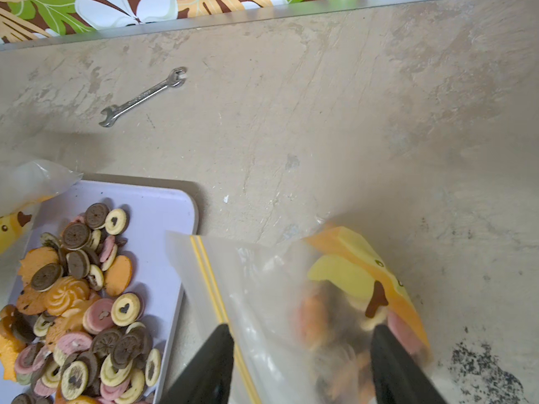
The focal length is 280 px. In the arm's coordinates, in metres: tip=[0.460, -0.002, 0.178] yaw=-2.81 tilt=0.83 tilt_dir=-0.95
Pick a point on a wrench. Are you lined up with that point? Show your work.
Wrench: at (142, 97)
Going straight down, the gripper lands at: (357, 306)
Error right in the picture ≈ -0.290 m
Error up in the picture ≈ 0.252 m
Picture right, in the arm's axes = (cos(yaw), sin(yaw)) = (cos(-2.81), sin(-2.81)) = (-0.946, -0.326)
Picture up, in the arm's axes = (-sin(yaw), cos(yaw)) = (0.326, -0.946)
Move = error right × picture right + error up × picture up = -0.290 × (-0.946, -0.326) + 0.252 × (0.326, -0.946) = (0.356, -0.144) m
New position = tip + move = (0.460, -0.002) + (0.356, -0.144) = (0.816, -0.146) m
Length of the move = √(0.356² + (-0.144)²) = 0.384 m
Lined up (within 0.02 m)? 0.384 ≥ 0.02, so no
